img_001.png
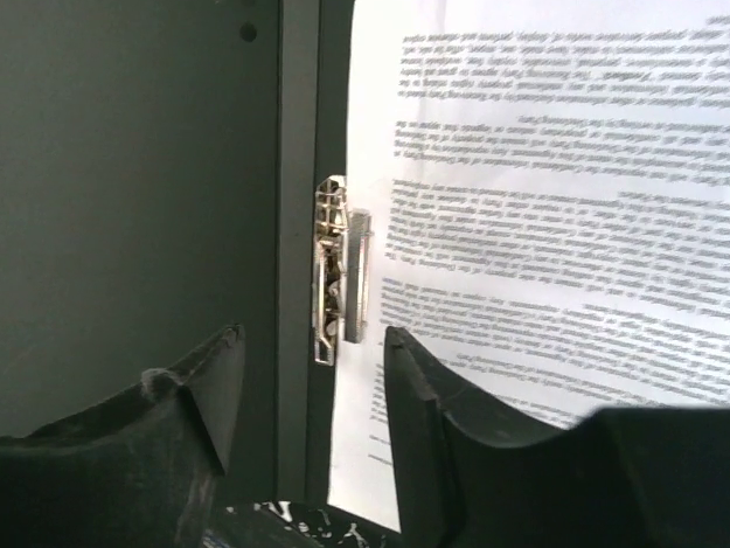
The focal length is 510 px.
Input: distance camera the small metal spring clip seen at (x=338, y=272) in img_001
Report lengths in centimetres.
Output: Approx. 27 cm
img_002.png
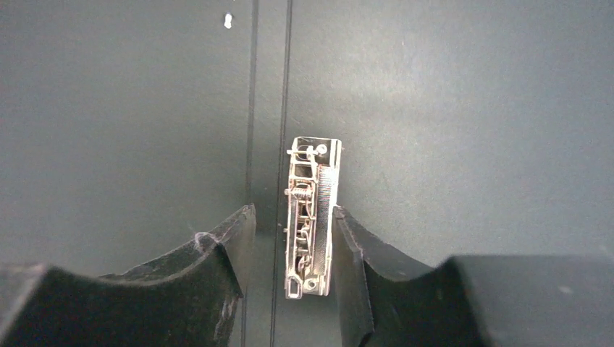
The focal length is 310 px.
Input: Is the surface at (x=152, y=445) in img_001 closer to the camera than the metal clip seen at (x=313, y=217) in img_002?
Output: Yes
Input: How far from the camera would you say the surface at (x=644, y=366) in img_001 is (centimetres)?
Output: Approx. 21 cm
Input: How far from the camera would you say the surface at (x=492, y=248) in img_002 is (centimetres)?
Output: Approx. 19 cm
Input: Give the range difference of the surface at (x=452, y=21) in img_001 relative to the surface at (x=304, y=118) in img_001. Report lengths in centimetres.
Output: Approx. -4 cm
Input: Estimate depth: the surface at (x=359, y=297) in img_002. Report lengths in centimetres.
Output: Approx. 7 cm
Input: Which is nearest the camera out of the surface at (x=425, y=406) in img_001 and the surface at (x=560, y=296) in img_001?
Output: The surface at (x=425, y=406) in img_001
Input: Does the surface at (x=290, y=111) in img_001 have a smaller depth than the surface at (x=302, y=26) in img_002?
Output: No
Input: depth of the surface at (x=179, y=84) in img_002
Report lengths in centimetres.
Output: Approx. 18 cm
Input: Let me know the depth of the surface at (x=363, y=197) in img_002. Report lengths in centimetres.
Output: Approx. 19 cm
